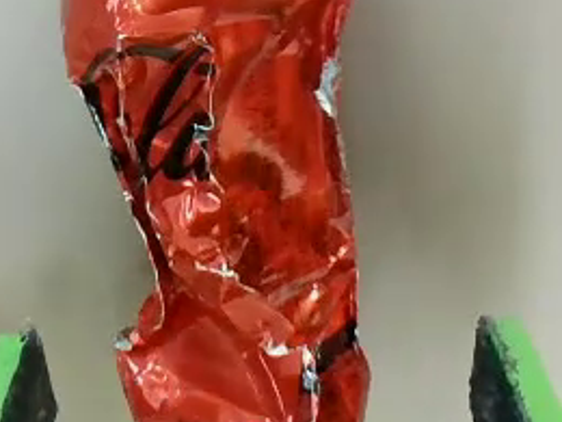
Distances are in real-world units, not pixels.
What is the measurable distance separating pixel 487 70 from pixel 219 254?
0.086 m

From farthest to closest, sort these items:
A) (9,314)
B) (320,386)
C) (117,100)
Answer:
(9,314)
(320,386)
(117,100)

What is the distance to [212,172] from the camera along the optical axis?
133 millimetres

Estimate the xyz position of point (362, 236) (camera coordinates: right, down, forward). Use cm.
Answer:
(2.0, 0.7, 19.3)

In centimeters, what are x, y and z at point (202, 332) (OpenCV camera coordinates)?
(-1.6, 2.5, 15.9)

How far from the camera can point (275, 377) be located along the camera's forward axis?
0.156 m

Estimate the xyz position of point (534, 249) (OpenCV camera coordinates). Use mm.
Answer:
(69, 11, 206)

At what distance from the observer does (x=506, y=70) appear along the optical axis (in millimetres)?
185

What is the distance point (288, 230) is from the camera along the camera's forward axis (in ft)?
0.479

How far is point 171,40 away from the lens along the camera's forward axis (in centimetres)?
11.9

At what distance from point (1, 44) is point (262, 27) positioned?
2.66 inches

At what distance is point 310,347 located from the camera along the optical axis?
6.19 inches

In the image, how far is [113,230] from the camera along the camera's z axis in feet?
0.589

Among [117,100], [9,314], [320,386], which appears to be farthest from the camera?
[9,314]

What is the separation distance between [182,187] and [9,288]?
2.77 inches

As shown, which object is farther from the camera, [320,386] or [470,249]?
[470,249]

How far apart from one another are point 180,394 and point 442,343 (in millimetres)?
81

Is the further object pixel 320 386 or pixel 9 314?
pixel 9 314

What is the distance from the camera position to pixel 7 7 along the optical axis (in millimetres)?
156

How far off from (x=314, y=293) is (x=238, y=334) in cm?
1.7

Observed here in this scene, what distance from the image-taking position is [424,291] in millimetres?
203

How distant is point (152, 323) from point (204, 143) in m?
0.050
